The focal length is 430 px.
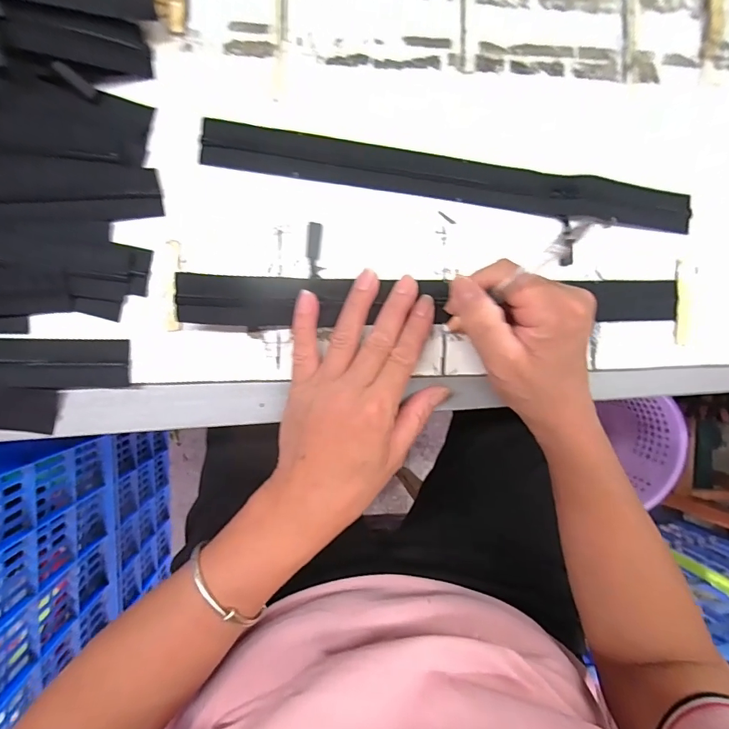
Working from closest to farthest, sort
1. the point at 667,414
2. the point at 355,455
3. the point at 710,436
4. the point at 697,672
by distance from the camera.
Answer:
the point at 355,455
the point at 697,672
the point at 667,414
the point at 710,436

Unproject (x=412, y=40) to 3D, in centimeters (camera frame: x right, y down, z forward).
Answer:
(3.3, -22.5, 30.1)

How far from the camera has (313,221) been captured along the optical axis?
0.294 m

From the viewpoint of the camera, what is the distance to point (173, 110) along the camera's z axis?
0.284 metres

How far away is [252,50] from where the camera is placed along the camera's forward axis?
29.0 cm

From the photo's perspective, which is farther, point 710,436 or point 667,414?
point 710,436

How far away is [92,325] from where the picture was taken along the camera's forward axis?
0.913 feet

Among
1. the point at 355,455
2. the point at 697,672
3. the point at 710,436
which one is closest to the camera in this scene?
the point at 355,455

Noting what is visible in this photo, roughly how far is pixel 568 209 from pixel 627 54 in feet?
0.412

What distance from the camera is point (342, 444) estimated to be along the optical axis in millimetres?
259

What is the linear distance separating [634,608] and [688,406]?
0.696 m

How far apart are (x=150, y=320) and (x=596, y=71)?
1.185ft

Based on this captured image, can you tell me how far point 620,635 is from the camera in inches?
12.01

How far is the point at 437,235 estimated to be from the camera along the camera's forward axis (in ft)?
0.998

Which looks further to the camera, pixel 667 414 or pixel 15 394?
pixel 667 414

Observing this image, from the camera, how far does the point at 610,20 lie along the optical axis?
1.037 ft

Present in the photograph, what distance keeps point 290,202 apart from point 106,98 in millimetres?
128

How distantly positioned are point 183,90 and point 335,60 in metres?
0.103

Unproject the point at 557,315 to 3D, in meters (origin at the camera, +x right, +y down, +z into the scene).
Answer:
(0.106, -0.027, 0.237)

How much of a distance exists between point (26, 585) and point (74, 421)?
0.376m

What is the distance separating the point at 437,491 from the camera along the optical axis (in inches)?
18.74

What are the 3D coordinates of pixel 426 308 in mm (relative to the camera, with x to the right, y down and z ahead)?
(42, -38, 293)

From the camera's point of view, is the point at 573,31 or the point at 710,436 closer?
the point at 573,31
